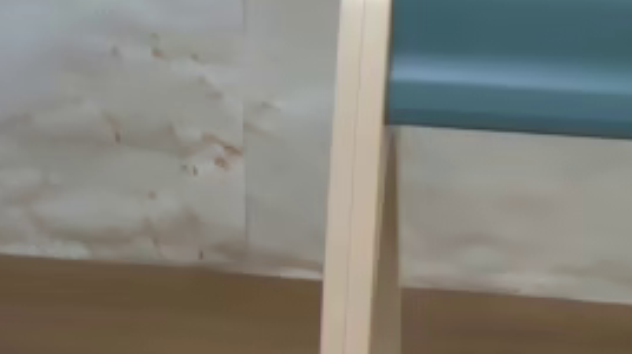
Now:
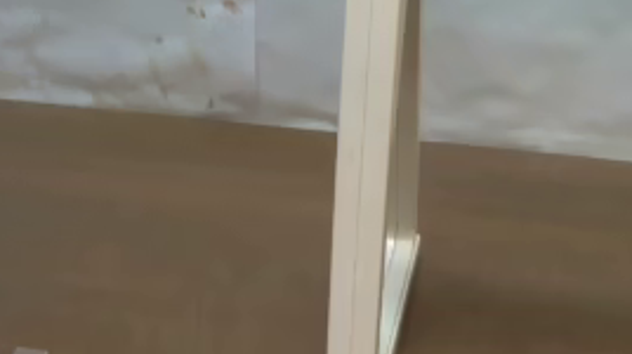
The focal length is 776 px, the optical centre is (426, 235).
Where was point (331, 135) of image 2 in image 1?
[316, 284]
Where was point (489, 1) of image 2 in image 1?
[465, 156]
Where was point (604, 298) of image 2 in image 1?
out of view
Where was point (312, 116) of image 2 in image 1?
[299, 265]
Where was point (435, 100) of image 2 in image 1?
[417, 250]
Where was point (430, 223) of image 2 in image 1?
out of view
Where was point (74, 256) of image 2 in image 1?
out of view
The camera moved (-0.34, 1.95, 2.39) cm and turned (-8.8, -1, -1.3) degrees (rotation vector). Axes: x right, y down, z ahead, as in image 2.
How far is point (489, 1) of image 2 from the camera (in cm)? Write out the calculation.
In image 1: (465, 156)
Lens distortion: small
With the camera's turn undone = (465, 156) rotated by (8.8, 1, 1.3) degrees = (483, 34)
Shift in y = 34 - 1 = 33 px
Pixels from centre = 34 - 235 = -201 px
Depth = (focal length × move down - pixels from centre × move ahead) / shift = (776 × 1.95 - (-201) × 2.39) / 33 = (1513.2 - (-480.39)) / 33 = 1993.59 / 33 = 60.4 cm
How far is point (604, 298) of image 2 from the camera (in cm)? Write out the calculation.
In image 1: out of view, so can't triangulate
Depth by eye ≈ 45.9 cm
